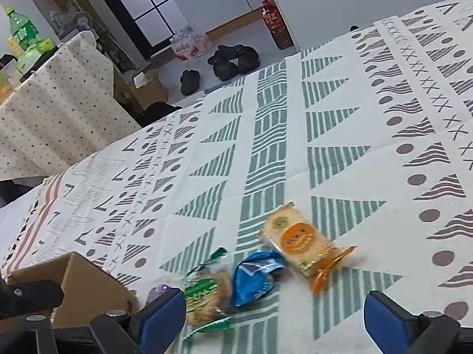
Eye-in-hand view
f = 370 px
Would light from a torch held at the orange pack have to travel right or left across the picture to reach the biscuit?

Left.

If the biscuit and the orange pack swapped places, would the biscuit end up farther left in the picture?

No.

